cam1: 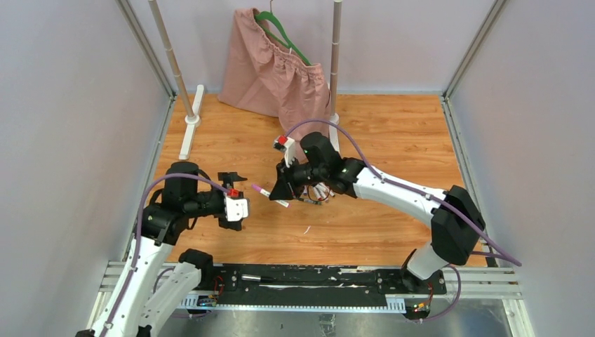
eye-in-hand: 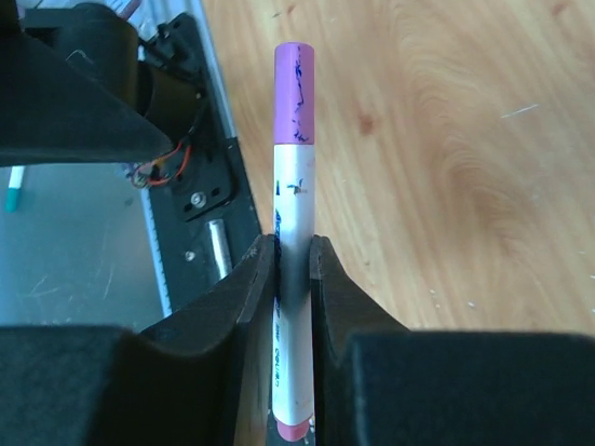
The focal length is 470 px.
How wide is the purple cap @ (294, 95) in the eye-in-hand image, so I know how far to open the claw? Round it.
0.01 meters.
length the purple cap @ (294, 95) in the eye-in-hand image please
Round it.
0.03 meters.
